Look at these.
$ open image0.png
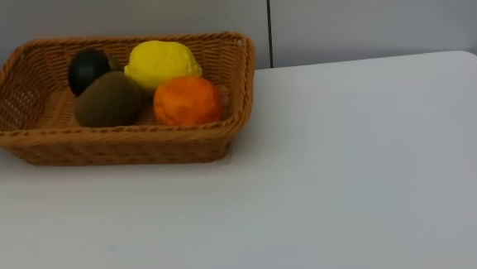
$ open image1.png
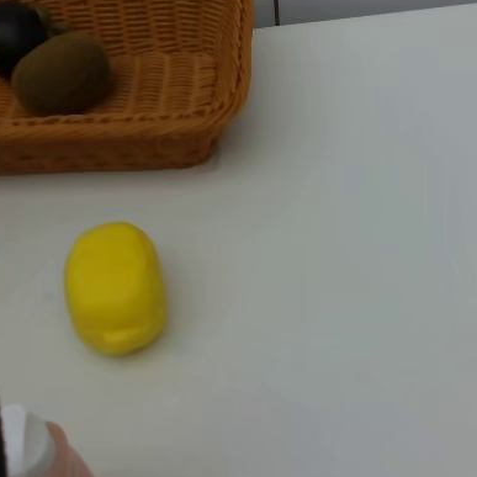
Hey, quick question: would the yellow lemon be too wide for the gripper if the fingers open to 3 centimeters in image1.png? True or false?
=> true
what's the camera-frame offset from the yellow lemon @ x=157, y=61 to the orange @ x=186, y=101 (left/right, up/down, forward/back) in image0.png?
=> right 4.1 centimeters / down 5.5 centimeters / back 5.2 centimeters
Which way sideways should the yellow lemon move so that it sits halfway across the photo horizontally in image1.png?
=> right
